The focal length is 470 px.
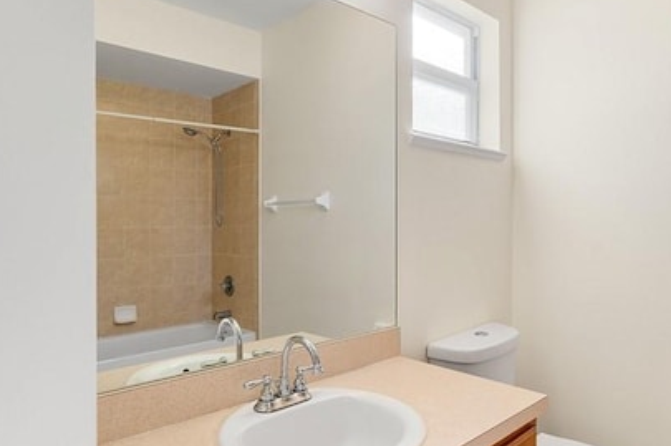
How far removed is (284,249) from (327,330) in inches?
11.7

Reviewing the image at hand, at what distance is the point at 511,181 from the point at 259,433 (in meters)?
1.61

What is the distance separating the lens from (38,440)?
0.39 metres

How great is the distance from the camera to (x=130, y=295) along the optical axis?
1.16 metres

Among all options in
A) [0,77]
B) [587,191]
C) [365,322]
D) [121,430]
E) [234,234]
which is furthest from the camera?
[587,191]

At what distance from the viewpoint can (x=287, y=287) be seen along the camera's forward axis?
1.44 metres

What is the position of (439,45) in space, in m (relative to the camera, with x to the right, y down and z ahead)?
(0.47, -0.78, 2.05)

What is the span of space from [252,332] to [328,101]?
2.48 feet

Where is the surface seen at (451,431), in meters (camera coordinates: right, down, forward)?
(0.26, 0.47, 1.03)

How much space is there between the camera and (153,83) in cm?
119

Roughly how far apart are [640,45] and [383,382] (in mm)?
1612

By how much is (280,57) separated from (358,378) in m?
0.99

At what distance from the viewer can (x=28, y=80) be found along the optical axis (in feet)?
1.28

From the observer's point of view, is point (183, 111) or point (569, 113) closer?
point (183, 111)

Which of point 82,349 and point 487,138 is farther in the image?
point 487,138

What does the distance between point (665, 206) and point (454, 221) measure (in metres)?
0.79

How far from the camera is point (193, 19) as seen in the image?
1259 mm

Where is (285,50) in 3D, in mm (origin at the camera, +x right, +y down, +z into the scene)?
(-143, -515, 1430)

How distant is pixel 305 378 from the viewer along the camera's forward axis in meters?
1.35

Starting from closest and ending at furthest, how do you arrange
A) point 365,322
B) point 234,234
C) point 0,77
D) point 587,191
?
point 0,77 → point 234,234 → point 365,322 → point 587,191

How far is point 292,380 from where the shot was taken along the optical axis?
52.7 inches

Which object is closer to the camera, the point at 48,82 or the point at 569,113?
the point at 48,82

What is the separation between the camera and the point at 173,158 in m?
1.24
